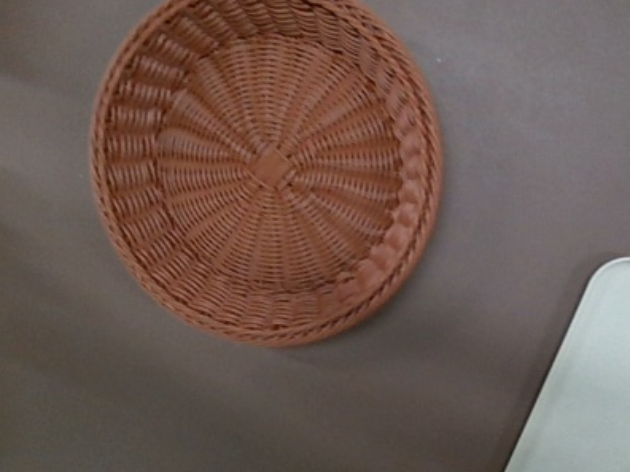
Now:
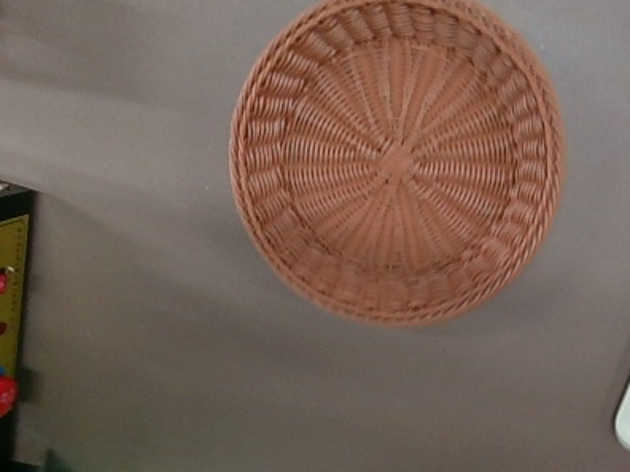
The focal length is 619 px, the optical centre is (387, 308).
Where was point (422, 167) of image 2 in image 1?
[298, 175]
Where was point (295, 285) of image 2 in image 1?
[147, 286]
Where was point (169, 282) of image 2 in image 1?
[35, 273]
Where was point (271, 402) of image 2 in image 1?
[130, 418]
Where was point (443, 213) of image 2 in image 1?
[320, 229]
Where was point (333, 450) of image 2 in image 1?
out of view
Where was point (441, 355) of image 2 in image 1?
[313, 387]
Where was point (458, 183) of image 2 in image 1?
[338, 197]
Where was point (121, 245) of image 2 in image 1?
out of view
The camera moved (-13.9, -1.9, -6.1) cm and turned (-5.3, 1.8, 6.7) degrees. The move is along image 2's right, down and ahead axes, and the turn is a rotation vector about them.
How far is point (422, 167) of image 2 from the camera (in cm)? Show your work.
Match in image 1: (298, 175)
Lens distortion: small
Without the rotation = (298, 175) rotated by (5.3, -1.8, -6.7) degrees = (257, 126)
Parallax in x = 257 - 422 = -165 px
Pixels from centre = 257 - 387 = -130 px
Depth = (focal length · move right - pixels from centre · move ahead) / parallax = (619 · (-13.9) - (-130) · (-6.1)) / (-165) = (-8604.1 - 793) / (-165) = -9397.1 / (-165) = 57.0 cm
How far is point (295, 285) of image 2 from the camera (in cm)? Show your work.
Match in image 1: (147, 286)
Lens distortion: small
Without the rotation = (147, 286) rotated by (5.3, -1.8, -6.7) degrees = (119, 258)
Parallax in x = 119 - 295 = -176 px
Pixels from centre = 119 - 387 = -268 px
Depth = (focal length · move right - pixels from centre · move ahead) / parallax = (619 · (-13.9) - (-268) · (-6.1)) / (-176) = (-8604.1 - 1634.8) / (-176) = -10238.9 / (-176) = 58.2 cm
